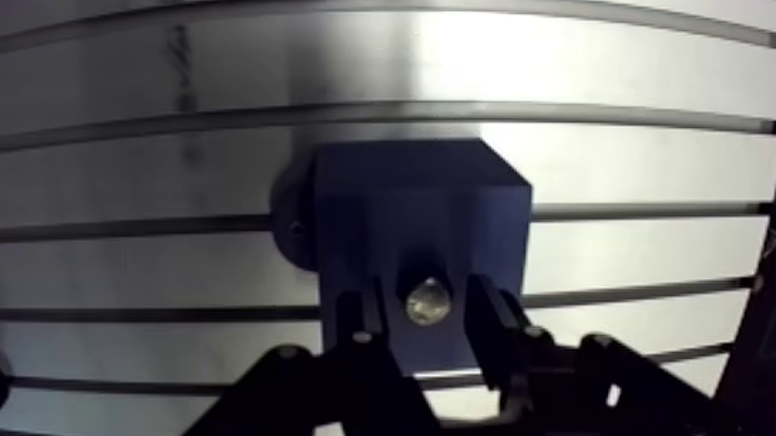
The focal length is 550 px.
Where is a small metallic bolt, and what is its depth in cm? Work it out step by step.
Pixel: (430, 299)
Endpoints: (412, 319), (445, 287)
Size in the image = √((445 − 412)² + (319 − 287)²) = 46 px
Actual size ≈ 1.6 cm
Depth = focal length × actual size ÷ size in the image = 550 × 1.6 ÷ 46 = 19.1 cm
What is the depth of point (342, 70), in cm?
22.8
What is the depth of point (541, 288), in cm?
27.1
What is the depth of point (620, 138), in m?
0.238
